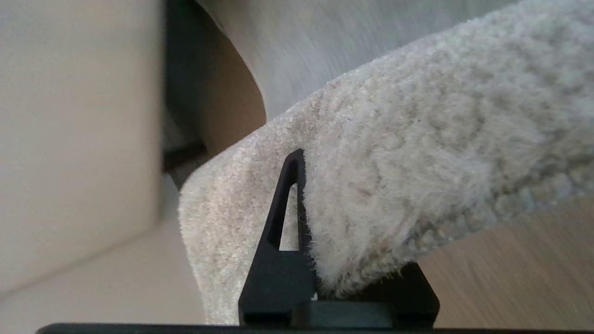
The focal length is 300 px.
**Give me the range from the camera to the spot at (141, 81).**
I'd say 30.6 centimetres.

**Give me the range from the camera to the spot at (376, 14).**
I'd say 24.5 centimetres.

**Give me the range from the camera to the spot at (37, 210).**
I'd say 38.2 centimetres.

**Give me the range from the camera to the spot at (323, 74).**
I'd say 31.2 centimetres.

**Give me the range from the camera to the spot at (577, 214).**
I'd say 18.5 centimetres.

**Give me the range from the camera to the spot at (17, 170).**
I'd say 31.2 centimetres.

